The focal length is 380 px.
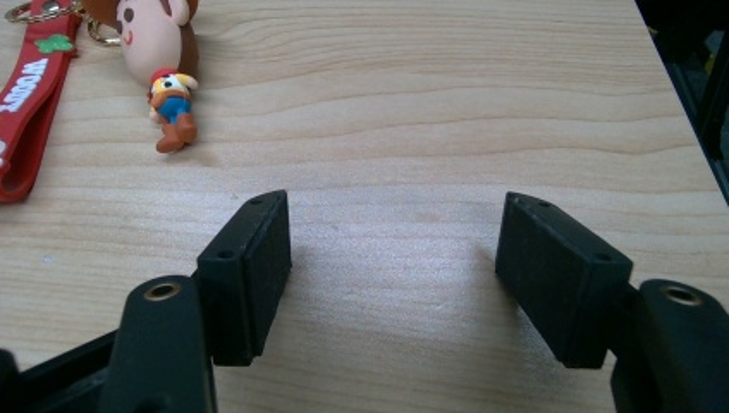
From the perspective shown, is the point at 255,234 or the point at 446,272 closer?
the point at 255,234

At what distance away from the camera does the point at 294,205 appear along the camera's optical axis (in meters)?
0.117

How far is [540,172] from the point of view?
124 millimetres

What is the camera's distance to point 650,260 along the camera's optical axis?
10.9cm

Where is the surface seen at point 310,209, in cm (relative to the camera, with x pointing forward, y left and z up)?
(11.6, 1.7, -0.1)

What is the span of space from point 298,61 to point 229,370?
11.4 cm

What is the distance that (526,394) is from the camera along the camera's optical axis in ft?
0.300

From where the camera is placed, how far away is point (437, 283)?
0.346 ft

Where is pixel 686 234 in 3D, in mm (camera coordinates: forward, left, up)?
(113, -99, -9)

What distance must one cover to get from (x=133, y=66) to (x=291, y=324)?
0.333ft

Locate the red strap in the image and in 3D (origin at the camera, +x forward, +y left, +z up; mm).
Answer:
(28, 104), at (125, 113, 34)

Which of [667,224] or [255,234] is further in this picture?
[667,224]

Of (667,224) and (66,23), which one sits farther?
(66,23)

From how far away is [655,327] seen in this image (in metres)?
0.054

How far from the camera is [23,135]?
12.5cm

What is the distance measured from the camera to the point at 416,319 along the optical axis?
0.330 feet

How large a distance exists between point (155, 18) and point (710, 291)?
0.190 m
